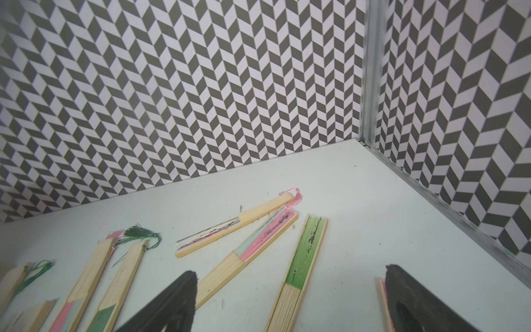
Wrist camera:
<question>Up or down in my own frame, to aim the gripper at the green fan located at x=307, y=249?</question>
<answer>Down</answer>
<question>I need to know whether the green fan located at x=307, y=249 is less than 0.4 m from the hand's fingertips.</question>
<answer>Yes</answer>
